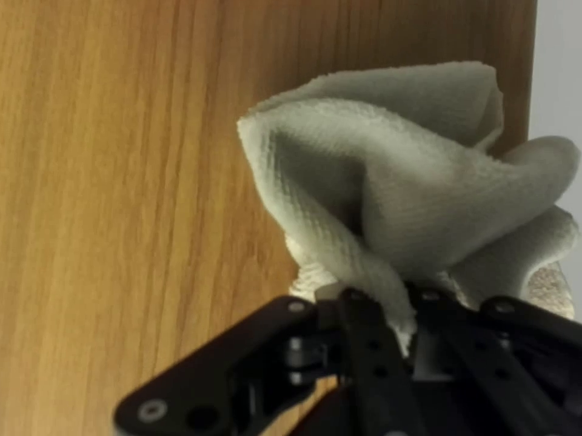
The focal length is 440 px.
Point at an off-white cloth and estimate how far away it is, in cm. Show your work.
Pixel: (399, 208)
Endpoints: (384, 69), (457, 290)
Apparent size = sqrt((457 - 384)^2 + (290 - 69)^2) = 233 px
True size ≈ 7.6 cm
Distance from the camera = focal length * true size / apparent size = 440 * 7.6 / 233 = 14.4 cm
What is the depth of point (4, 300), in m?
0.177
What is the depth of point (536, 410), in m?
0.076
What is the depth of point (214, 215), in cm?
17.9
